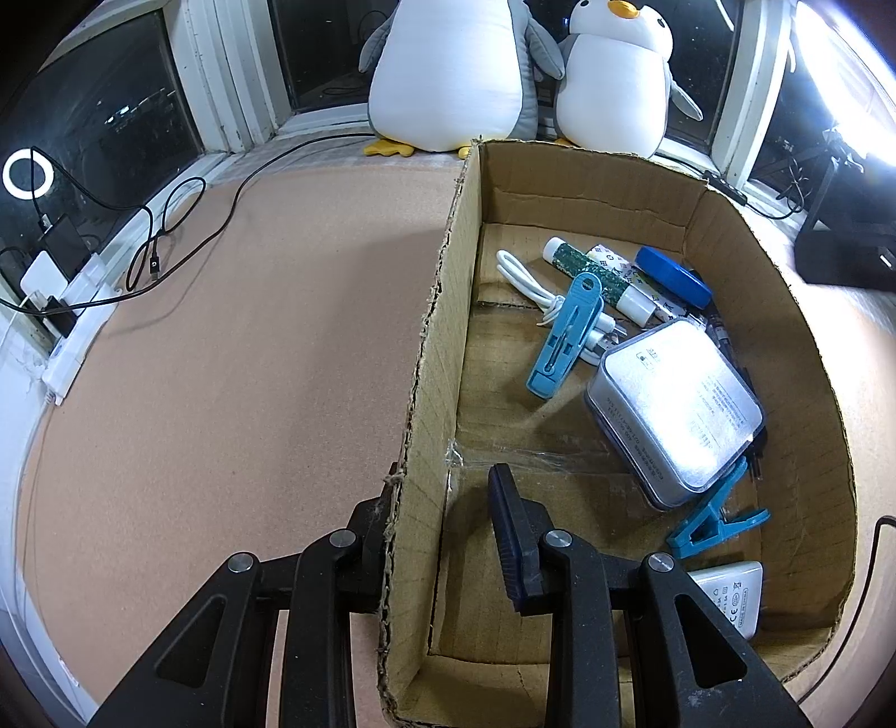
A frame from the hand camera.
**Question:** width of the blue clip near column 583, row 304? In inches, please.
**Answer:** 0.6 inches.

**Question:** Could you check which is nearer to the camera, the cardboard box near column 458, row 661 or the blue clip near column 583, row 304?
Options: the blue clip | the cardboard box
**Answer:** the cardboard box

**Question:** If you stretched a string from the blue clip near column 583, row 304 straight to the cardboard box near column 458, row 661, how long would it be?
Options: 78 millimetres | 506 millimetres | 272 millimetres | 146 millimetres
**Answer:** 146 millimetres

